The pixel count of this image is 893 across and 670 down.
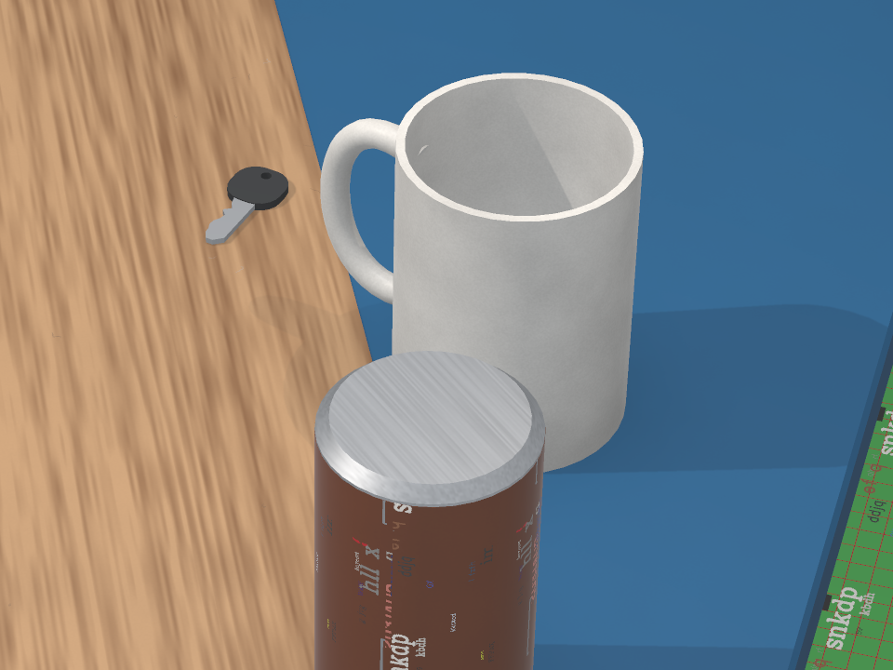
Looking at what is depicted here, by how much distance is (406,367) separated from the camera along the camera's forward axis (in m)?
1.07

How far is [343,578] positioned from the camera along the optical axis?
1.06 meters

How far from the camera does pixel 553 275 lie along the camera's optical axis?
116.6cm

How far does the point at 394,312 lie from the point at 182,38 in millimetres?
231

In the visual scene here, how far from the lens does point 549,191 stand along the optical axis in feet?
4.06

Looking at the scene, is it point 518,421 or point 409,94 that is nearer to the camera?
point 518,421

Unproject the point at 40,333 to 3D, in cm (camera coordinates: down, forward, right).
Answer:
(0.0, 126.8, -13.9)

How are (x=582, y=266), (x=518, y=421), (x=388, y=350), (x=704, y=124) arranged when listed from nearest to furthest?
(x=518, y=421)
(x=582, y=266)
(x=388, y=350)
(x=704, y=124)

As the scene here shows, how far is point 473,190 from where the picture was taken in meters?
1.24

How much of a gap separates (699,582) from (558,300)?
0.10 m

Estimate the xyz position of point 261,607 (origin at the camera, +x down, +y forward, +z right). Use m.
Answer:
(0.086, 1.167, -0.058)

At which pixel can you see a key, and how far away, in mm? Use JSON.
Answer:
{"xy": [247, 199], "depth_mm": 1323}

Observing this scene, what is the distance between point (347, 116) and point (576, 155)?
0.17 metres

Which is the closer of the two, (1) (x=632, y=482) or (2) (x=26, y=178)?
(1) (x=632, y=482)

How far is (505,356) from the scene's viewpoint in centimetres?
118.6

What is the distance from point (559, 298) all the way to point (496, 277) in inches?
0.88

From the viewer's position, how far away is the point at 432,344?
119.6 centimetres

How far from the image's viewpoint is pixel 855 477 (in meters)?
1.24
